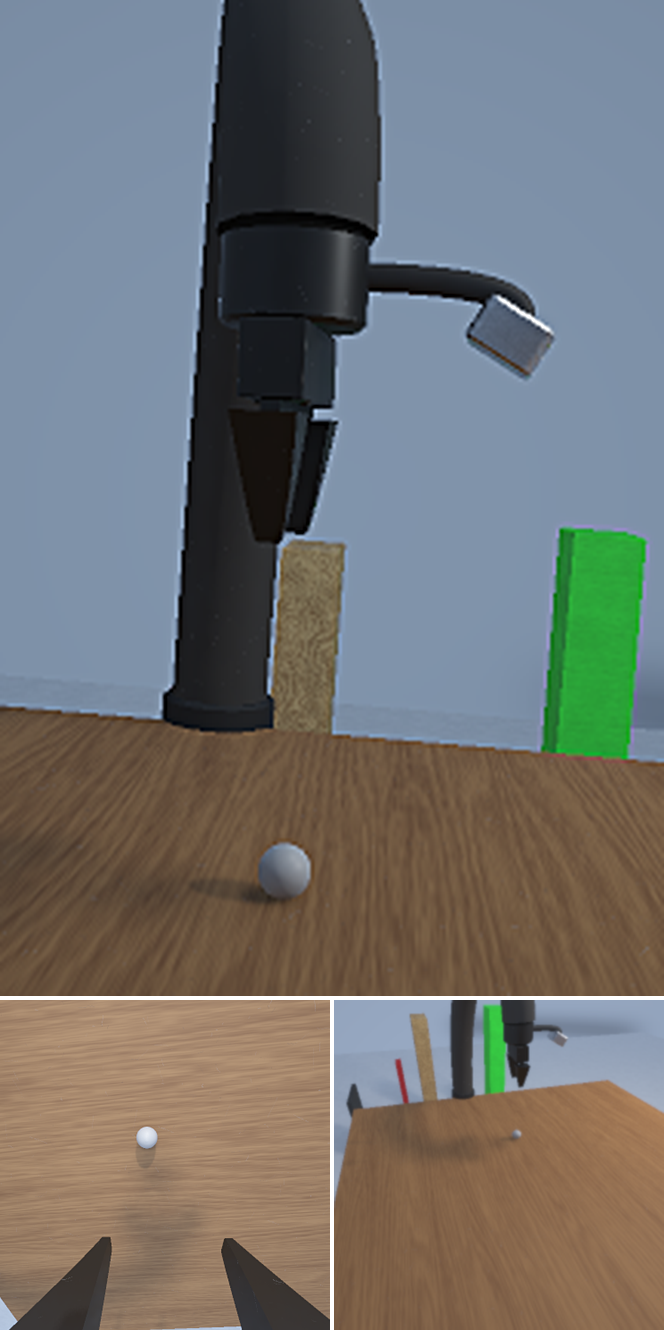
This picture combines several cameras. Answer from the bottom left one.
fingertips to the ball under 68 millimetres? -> nope
